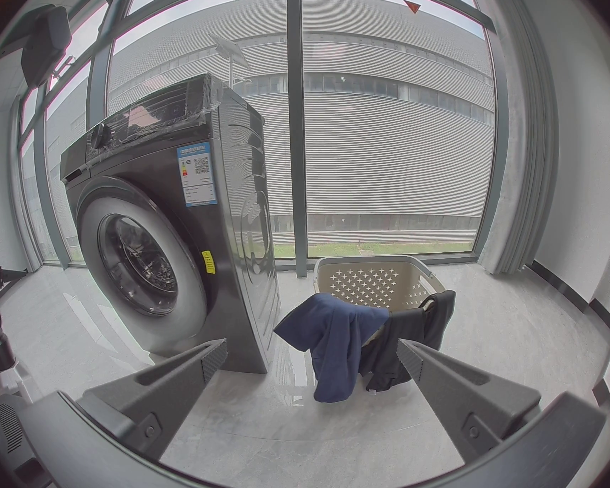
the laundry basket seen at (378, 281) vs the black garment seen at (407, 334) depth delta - 256 mm
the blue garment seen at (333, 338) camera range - 385 mm
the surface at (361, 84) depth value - 807 mm
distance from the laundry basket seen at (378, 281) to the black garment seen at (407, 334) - 271 mm
